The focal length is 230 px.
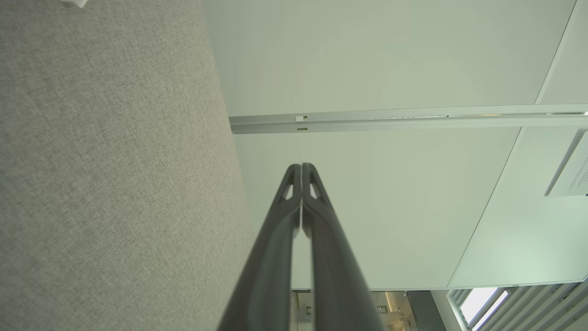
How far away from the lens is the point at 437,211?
85.9 cm

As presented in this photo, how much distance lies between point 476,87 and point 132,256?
2.724 ft

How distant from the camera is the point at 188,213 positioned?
250 millimetres

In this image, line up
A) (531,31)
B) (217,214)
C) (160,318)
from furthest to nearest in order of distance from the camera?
(531,31)
(217,214)
(160,318)

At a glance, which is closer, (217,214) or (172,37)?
(172,37)

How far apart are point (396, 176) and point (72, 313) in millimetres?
840

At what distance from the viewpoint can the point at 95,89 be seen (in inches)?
5.76

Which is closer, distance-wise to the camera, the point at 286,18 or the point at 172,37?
the point at 172,37

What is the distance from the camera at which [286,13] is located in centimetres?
57.4

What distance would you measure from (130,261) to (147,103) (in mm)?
132

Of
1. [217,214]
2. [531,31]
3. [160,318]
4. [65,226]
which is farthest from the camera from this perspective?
[531,31]

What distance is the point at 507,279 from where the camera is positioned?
40.34 inches

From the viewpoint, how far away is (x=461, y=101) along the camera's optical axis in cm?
63.9

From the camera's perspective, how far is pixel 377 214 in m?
0.902

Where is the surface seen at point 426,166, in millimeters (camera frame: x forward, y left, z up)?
(765, -460, -30)

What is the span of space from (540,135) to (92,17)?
106.6 cm

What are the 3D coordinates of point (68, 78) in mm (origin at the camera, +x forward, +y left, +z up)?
(128, 137, 48)

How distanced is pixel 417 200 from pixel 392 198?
9.1cm

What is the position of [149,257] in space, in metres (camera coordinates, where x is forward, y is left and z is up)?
(0.191, 0.127, -0.087)

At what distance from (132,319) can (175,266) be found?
0.188ft

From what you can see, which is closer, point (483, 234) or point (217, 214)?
point (217, 214)

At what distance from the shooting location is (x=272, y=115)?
72.4cm

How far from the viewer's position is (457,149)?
2.366 ft
